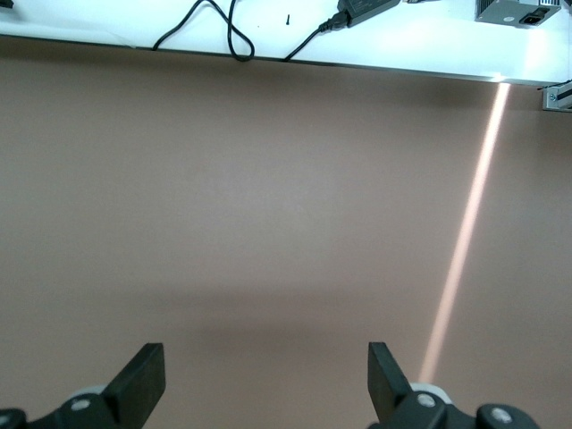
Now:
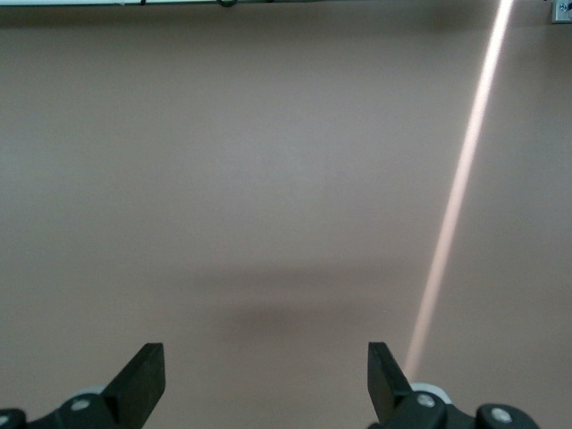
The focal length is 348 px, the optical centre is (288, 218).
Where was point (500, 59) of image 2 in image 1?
[499, 136]
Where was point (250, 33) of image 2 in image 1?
[262, 91]
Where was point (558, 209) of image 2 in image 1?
[553, 282]
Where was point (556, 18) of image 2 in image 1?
[547, 106]
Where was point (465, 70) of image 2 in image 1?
[467, 143]
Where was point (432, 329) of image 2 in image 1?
hidden
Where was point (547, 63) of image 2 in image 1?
[540, 144]
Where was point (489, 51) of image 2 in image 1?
[489, 128]
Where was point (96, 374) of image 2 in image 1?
out of view
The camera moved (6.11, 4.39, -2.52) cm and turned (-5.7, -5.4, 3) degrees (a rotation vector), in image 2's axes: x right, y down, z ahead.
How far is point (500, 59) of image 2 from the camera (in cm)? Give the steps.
Same point in image 1: (499, 136)
Lens distortion: small
Corrected for the turn = (499, 136) rotated by (5.7, 5.4, -3) degrees = (549, 78)
Disparity in x = 549 − 500 = 49 px
Pixels from centre = 549 − 288 = 261 px
Depth = (focal length × move right − pixels from centre × move ahead) / disparity = (348 × 6.11 − 261 × (-2.52)) / 49 = (2126.28 − (-657.72)) / 49 = 2784 / 49 = 56.8 cm
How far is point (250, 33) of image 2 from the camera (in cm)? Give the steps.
Same point in image 1: (262, 91)
Lens distortion: small
Corrected for the turn = (262, 91) rotated by (5.7, 5.4, -3) degrees = (287, 51)
Disparity in x = 287 − 250 = 37 px
Pixels from centre = 287 − 288 = -1 px
Depth = (focal length × move right − pixels from centre × move ahead) / disparity = (348 × 6.11 − (-1) × (-2.52)) / 37 = (2126.28 − 2.52) / 37 = 2123.76 / 37 = 57.4 cm
